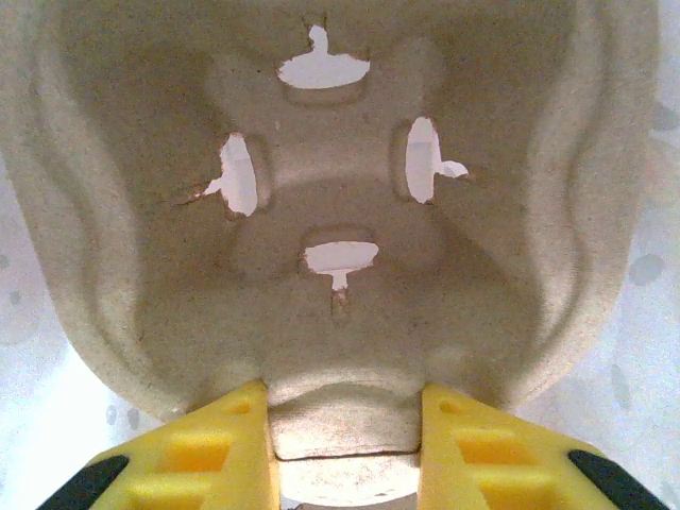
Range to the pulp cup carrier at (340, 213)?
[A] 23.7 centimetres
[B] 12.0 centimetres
B
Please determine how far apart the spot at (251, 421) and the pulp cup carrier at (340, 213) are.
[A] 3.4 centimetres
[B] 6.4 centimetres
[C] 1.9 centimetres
B
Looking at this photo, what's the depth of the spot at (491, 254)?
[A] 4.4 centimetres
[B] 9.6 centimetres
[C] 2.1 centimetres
B
